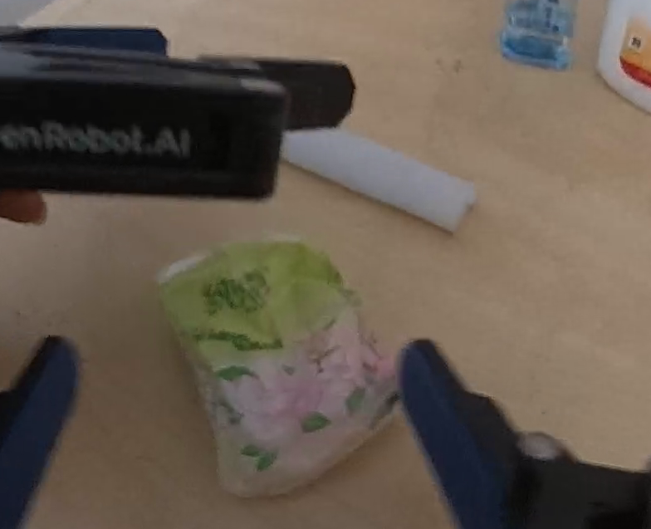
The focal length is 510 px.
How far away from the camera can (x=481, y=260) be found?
17.4 cm

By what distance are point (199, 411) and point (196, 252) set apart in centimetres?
6.2

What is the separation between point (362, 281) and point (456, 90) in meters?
0.119

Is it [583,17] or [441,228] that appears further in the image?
[583,17]

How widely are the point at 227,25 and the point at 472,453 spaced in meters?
0.284

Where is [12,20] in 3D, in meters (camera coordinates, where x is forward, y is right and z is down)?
(0.846, -0.657, -0.519)

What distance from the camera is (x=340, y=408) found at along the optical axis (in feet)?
0.403

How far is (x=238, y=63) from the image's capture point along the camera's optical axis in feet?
0.330

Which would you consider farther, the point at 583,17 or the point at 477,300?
the point at 583,17

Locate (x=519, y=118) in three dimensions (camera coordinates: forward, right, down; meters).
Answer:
(0.218, 0.092, -0.064)

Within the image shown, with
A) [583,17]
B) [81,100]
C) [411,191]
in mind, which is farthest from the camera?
[583,17]

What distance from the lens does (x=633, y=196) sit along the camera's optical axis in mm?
187

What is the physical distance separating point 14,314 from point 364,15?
25.2 centimetres

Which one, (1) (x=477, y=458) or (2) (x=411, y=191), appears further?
(2) (x=411, y=191)

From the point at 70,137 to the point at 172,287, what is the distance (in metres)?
0.084

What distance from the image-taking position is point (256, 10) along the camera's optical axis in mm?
294

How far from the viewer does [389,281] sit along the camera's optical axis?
0.171 metres

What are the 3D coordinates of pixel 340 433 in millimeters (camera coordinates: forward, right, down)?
(121, 5, 42)

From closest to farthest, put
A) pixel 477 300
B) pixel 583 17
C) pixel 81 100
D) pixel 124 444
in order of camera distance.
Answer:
pixel 81 100 < pixel 124 444 < pixel 477 300 < pixel 583 17

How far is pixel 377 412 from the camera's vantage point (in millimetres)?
126

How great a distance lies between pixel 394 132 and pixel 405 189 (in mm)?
42

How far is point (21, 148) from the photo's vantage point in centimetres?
6.5

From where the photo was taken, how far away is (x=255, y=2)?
304 mm
